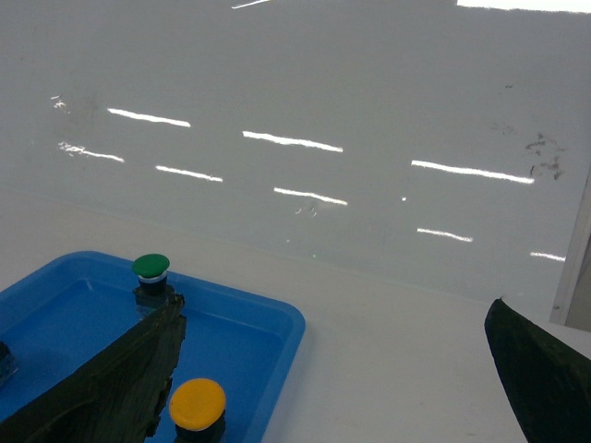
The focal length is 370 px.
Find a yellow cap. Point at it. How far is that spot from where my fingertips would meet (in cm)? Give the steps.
Where the fingertips would meet: at (335, 310), depth ~ 10.1 cm
Yellow cap: at (196, 404), depth ~ 25.1 cm
Ahead = object depth - fingertip depth = 25.1 - 10.1 = 15.0 cm
Right of the fingertips ~ -8.1 cm
Down from the fingertips ~ 9.9 cm
Total distance = sqrt(ahead**2 + right**2 + down**2) = sqrt(15.0**2 + (-8.1)**2 + 9.9**2) = 19.7 cm
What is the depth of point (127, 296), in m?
0.448
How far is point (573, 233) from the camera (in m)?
0.497
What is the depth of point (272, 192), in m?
0.581
